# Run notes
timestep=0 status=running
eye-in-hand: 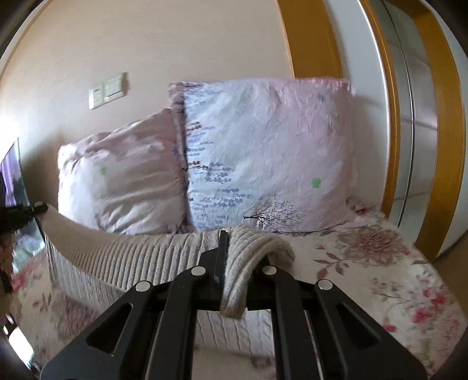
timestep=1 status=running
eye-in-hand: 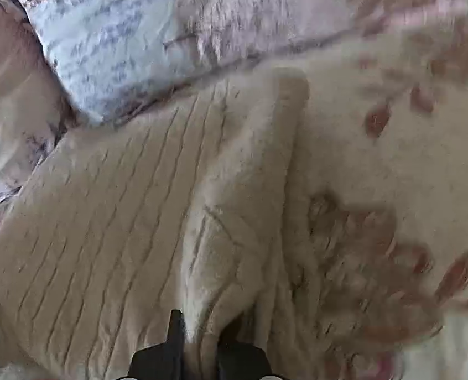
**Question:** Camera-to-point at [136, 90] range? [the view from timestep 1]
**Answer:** 34.1 centimetres

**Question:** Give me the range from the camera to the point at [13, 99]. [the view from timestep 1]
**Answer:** 32.9 centimetres

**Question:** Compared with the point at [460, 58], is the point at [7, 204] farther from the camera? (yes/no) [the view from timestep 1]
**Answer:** Yes

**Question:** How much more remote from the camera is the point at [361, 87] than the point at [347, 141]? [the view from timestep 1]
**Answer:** 3.2 centimetres

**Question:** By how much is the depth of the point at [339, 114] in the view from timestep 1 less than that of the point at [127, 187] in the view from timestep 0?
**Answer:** 14.8 centimetres

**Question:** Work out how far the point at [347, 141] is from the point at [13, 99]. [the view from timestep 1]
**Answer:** 35.6 centimetres

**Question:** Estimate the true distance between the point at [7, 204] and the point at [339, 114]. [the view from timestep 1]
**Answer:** 39.8 centimetres

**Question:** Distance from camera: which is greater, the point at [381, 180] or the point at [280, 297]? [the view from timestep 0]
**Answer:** The point at [381, 180]

